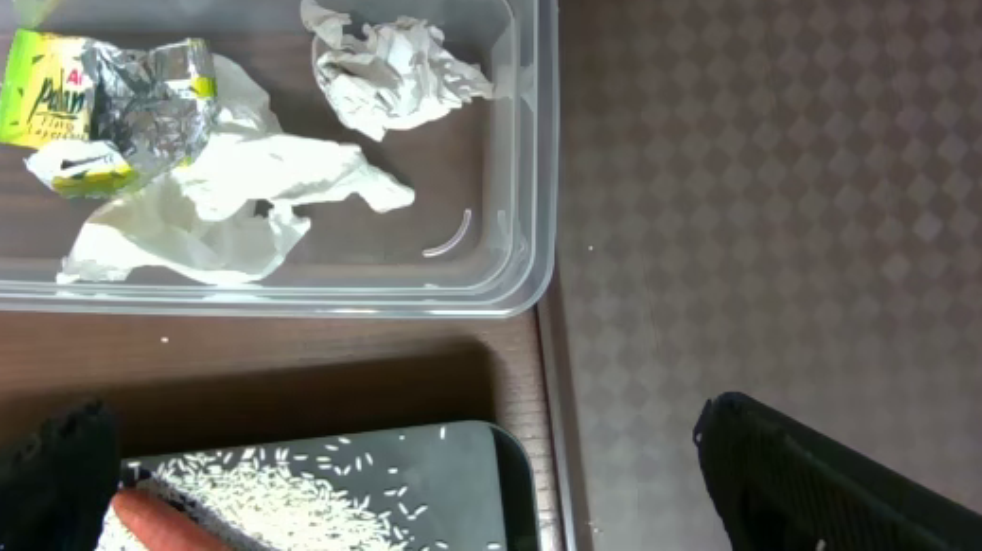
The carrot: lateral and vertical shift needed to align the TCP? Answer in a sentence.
I'd say 11.2 cm left and 18.0 cm down.

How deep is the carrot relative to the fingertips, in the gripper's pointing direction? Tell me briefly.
11.8 cm or so.

